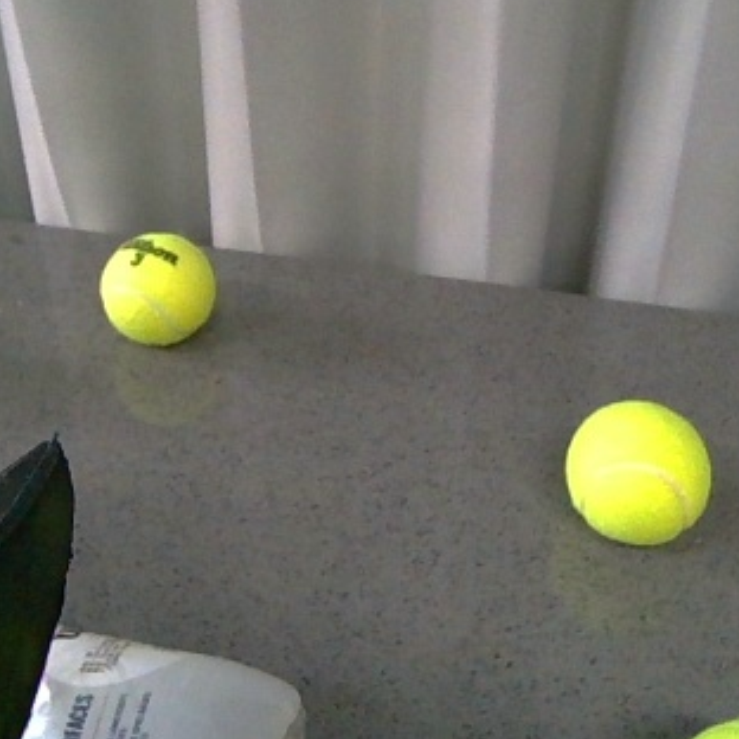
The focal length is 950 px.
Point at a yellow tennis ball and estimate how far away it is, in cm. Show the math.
Pixel: (638, 463)
Opposite edges: (567, 473), (709, 473)
Apparent size = 709 − 567 = 142 px
Real size ≈ 6.5 cm
Distance from the camera = focal length × real size / apparent size = 950 × 6.5 / 142 = 43.5 cm
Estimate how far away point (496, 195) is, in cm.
62.4
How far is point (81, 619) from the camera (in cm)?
41.6
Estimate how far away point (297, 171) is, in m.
0.658
